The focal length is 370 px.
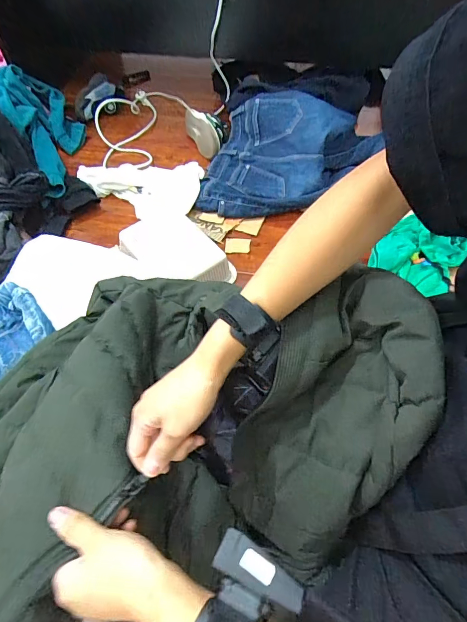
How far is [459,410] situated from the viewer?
11.98 inches

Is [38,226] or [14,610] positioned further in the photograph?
[38,226]

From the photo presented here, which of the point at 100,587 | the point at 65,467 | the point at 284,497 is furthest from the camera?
the point at 284,497

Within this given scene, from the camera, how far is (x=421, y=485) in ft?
1.056

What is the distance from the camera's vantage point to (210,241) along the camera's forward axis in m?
0.857

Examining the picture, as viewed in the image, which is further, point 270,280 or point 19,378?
point 19,378

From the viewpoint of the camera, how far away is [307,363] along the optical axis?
0.364m

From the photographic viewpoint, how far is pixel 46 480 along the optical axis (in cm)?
33.7

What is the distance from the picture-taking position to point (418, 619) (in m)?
0.338

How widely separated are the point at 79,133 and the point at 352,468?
1.213m

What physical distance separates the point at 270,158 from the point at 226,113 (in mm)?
336

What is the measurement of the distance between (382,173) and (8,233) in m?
0.798

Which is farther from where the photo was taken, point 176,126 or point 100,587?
point 176,126

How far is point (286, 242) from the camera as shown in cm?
34.3

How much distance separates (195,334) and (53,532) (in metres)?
0.224

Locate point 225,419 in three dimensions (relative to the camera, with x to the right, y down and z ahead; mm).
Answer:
(-12, 151, 524)

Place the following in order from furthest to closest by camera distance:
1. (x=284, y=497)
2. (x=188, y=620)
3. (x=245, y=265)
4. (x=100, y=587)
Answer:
(x=245, y=265)
(x=284, y=497)
(x=100, y=587)
(x=188, y=620)

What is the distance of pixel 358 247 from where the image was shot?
0.344 meters

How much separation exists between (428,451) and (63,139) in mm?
1241

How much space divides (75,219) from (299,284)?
0.793 meters

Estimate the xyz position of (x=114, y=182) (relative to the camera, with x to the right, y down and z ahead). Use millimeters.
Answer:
(-321, -349, 995)

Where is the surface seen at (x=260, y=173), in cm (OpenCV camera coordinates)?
(6.9, -35.8, 96.9)

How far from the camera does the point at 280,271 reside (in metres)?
0.329
